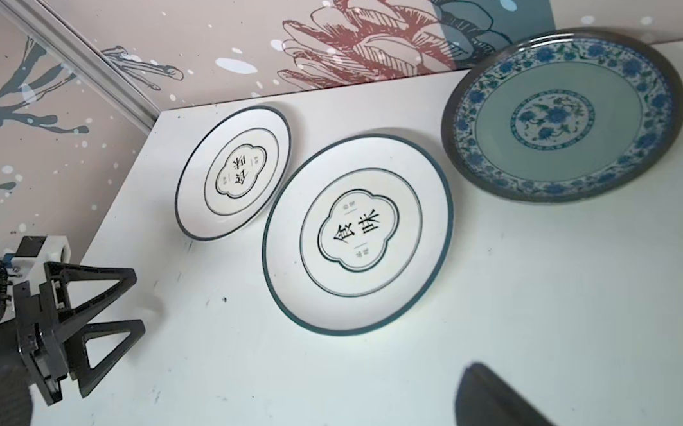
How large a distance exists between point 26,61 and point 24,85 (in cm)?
3.5

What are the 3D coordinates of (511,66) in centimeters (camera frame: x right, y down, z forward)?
(14.3, -12.3, 40.6)

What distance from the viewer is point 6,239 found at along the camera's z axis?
58.0 centimetres

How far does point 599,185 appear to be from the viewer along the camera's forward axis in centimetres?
33.0

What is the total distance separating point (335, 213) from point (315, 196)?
0.109 feet

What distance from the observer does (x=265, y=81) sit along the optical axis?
57.7 cm

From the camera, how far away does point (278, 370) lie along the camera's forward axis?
38.9 centimetres

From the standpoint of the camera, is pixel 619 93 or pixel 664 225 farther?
pixel 619 93

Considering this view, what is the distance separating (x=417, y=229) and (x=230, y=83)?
1.204 ft

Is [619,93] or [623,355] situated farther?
[619,93]

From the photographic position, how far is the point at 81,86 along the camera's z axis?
2.106 ft

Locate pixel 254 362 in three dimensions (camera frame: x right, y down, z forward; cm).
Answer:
(-8.1, 12.2, 40.3)

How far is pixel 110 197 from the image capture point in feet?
2.338

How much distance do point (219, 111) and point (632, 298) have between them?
19.68 inches

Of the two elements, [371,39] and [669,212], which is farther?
[371,39]

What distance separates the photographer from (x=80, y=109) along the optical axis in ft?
2.124

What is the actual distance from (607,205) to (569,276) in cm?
5.3

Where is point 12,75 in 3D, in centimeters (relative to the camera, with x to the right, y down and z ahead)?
(-50.2, -19.2, 55.3)

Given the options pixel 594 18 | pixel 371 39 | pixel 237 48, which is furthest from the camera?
pixel 237 48

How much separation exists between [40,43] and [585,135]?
710 millimetres

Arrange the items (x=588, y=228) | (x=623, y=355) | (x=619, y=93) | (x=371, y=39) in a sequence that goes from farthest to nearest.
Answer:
(x=371, y=39) > (x=619, y=93) > (x=588, y=228) > (x=623, y=355)

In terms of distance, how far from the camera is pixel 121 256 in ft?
1.873

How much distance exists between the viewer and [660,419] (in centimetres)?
28.3
